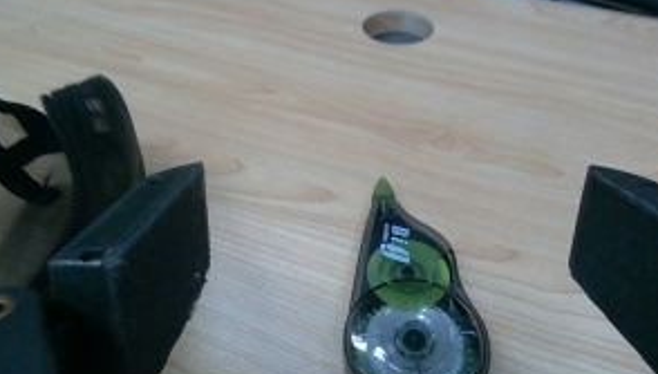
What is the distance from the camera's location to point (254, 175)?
0.239 meters

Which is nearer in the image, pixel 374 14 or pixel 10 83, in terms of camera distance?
pixel 10 83

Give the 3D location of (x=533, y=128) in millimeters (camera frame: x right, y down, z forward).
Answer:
(111, -31, 259)

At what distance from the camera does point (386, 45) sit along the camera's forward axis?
320 mm

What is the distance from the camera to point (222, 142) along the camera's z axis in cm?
25.7

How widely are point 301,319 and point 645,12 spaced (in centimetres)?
85.2

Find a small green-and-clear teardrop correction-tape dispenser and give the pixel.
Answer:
[410,316]

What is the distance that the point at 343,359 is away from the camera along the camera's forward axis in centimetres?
17.5

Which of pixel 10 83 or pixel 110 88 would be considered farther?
pixel 10 83

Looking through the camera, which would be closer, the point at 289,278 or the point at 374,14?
the point at 289,278

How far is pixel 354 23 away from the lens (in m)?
0.343

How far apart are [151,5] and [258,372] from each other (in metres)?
0.305

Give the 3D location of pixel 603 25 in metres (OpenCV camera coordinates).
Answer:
(0.194, -0.114, 0.334)

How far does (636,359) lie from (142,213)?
17.6 cm

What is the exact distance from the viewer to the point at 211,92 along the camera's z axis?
28.8cm

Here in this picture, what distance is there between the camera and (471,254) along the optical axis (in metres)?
0.204

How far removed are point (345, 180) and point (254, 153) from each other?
5.1cm

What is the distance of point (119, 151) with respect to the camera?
0.179 meters
